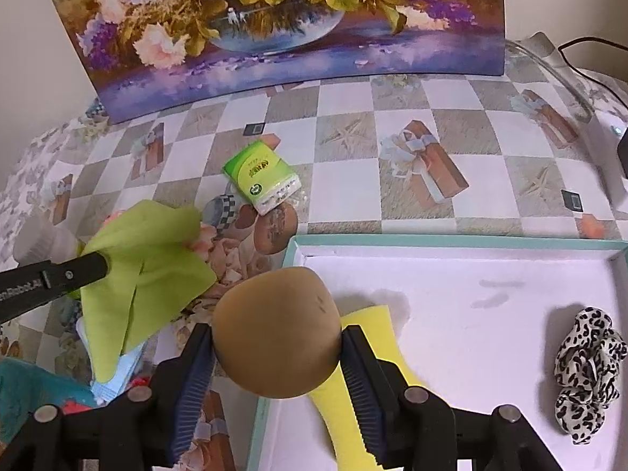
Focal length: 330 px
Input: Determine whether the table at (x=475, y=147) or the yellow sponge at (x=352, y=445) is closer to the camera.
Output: yellow sponge
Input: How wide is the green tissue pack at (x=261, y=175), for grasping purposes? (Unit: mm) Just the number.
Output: 47
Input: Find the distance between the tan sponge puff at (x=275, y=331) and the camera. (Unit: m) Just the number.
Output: 0.11
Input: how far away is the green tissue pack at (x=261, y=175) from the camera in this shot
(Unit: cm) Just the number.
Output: 29
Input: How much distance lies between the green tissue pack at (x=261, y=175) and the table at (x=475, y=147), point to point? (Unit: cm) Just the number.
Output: 20
